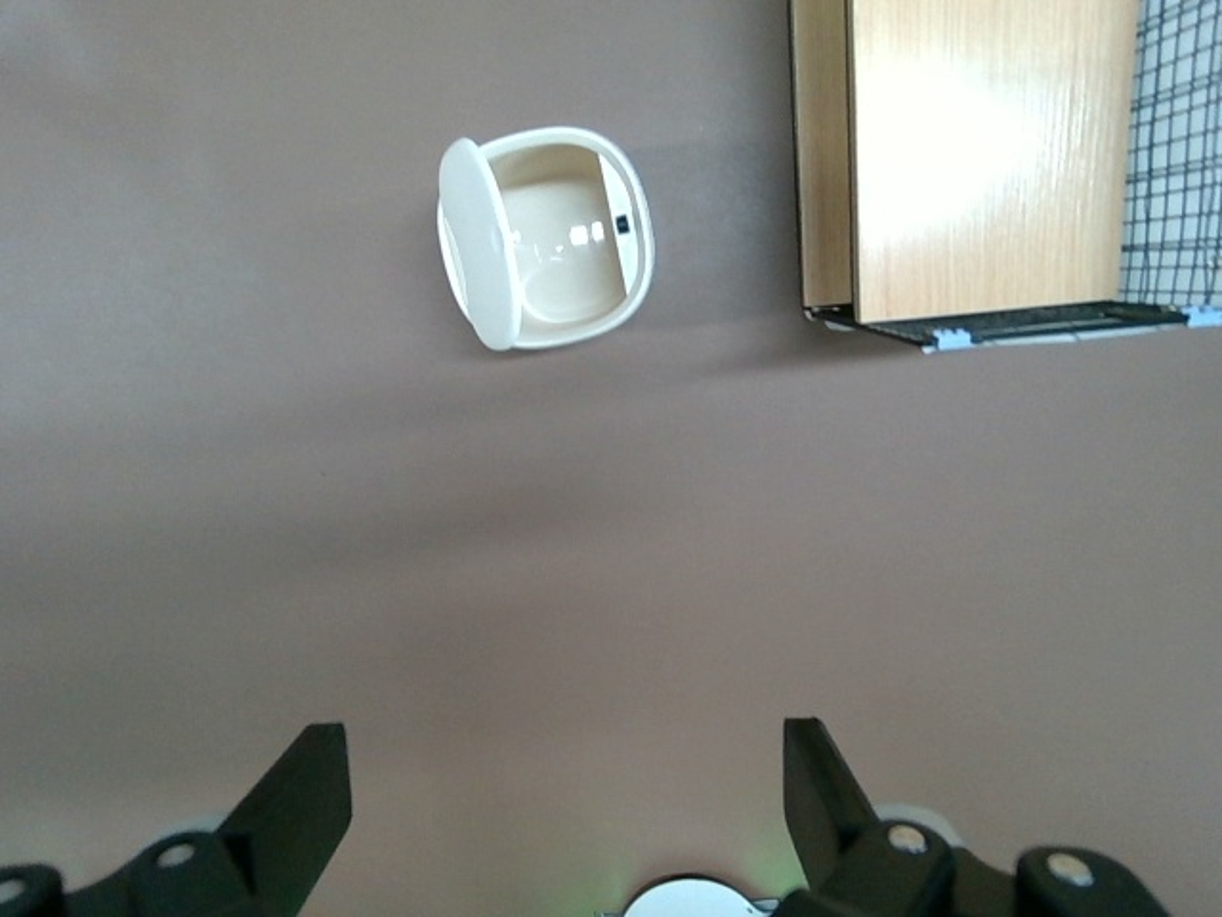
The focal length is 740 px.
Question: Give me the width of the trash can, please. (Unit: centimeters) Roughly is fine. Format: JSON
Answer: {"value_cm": 13}

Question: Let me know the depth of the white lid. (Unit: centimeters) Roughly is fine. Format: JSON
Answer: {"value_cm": 44}

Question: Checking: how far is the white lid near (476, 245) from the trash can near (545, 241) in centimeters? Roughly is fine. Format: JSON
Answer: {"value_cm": 11}

